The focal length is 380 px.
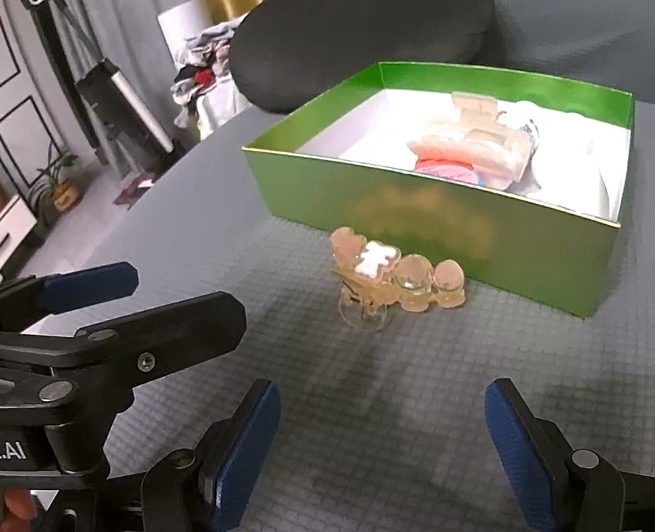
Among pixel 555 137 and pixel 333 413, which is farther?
pixel 555 137

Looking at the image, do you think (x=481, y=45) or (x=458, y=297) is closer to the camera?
(x=458, y=297)

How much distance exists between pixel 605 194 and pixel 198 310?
0.725 feet

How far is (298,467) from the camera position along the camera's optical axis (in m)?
0.167

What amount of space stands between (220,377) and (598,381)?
21.6 cm

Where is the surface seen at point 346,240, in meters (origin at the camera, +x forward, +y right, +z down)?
(0.240, 0.012, -0.016)

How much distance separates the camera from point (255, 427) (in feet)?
0.289

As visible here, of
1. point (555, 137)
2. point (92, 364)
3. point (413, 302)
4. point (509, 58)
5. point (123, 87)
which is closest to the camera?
point (92, 364)

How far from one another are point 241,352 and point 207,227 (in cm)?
16.3

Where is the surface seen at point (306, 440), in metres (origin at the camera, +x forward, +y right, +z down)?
(0.176, -0.013, 0.088)

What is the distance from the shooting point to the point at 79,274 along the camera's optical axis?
0.160 metres

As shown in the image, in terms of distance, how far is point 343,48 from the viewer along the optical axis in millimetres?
422

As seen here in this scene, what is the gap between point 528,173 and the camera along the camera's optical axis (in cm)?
25.4

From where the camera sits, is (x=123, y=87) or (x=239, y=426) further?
(x=123, y=87)

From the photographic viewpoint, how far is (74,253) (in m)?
1.460

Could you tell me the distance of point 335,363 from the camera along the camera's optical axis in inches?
8.10

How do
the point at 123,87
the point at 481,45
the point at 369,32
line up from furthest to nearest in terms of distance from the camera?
1. the point at 123,87
2. the point at 369,32
3. the point at 481,45

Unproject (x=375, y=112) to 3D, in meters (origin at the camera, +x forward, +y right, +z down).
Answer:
(0.395, 0.050, -0.173)

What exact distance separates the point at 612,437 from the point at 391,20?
1.542 ft

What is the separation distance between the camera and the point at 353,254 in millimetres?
226

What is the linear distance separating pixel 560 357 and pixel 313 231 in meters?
0.202

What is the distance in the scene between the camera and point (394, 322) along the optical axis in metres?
0.214

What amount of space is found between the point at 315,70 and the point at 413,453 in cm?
45.4
